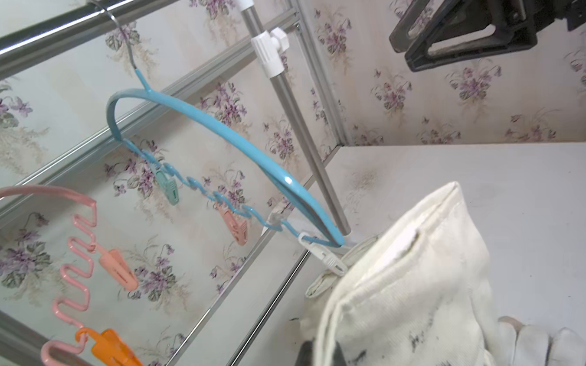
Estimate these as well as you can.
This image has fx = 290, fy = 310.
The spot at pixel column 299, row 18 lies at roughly 32.4 in from the camera.
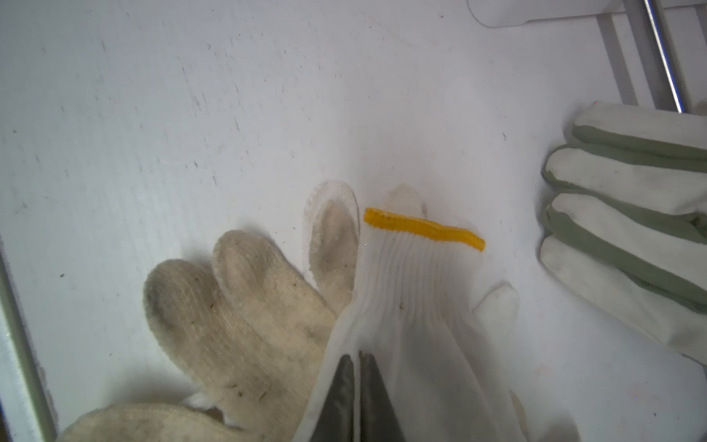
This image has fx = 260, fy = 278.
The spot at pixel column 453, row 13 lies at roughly 7.0 in from the camera.
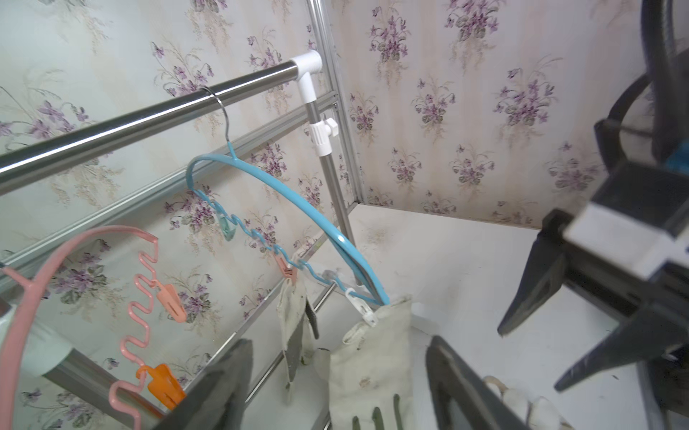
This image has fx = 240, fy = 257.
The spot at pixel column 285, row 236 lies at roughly 30.6 in from the camera.
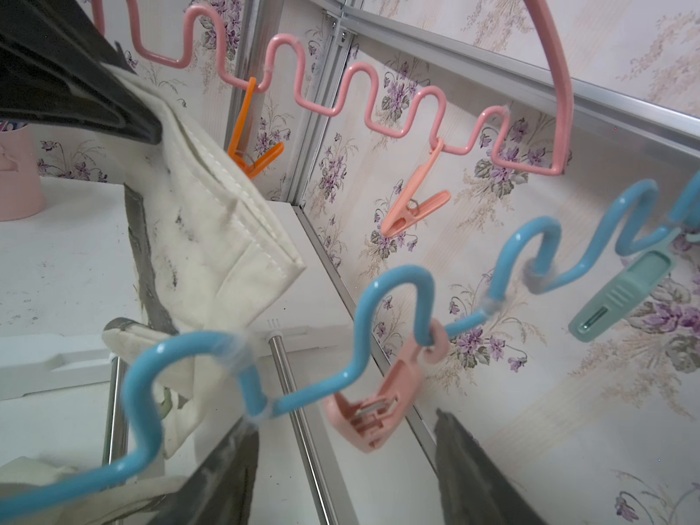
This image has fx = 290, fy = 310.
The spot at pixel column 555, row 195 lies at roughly 13.5 in from the camera.
